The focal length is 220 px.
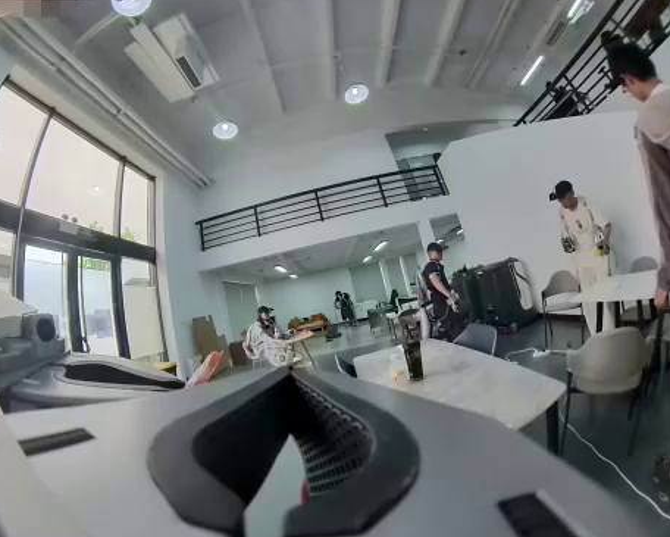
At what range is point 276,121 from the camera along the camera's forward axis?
193.89 inches

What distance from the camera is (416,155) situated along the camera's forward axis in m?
6.703

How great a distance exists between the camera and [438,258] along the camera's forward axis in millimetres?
2603

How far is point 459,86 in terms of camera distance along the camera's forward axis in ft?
16.539

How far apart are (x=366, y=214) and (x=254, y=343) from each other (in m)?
3.432

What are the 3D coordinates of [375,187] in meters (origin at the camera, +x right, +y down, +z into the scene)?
(0.959, -1.847, 4.959)

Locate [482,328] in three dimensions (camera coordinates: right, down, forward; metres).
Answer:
(0.935, 0.375, 1.283)

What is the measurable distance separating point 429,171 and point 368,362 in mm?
5244

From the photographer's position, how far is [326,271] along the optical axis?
7120 millimetres

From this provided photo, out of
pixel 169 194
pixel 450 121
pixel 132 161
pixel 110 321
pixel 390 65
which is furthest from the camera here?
pixel 450 121

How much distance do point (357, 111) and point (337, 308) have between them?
5696 millimetres

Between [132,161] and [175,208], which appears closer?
[132,161]

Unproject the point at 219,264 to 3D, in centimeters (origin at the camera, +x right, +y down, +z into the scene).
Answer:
(-265.9, -9.5, 468.1)

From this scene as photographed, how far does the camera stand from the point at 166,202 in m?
3.736

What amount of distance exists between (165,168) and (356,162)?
14.470 ft

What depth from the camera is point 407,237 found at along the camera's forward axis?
6113 millimetres

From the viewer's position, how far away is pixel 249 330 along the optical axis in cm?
331.6

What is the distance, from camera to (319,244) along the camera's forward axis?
4809 millimetres

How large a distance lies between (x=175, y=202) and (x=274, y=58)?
375.6 cm

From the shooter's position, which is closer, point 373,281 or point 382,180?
point 382,180

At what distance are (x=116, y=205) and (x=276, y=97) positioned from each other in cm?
408.5

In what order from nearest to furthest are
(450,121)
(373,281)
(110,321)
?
(110,321)
(450,121)
(373,281)
